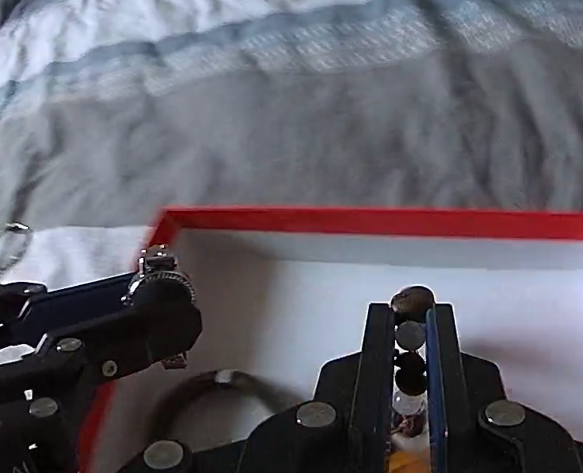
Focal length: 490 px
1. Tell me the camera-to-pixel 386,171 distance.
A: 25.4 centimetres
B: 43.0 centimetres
A
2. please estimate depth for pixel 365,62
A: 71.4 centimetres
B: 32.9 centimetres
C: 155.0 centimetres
B
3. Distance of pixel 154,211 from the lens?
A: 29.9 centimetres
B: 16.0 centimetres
A
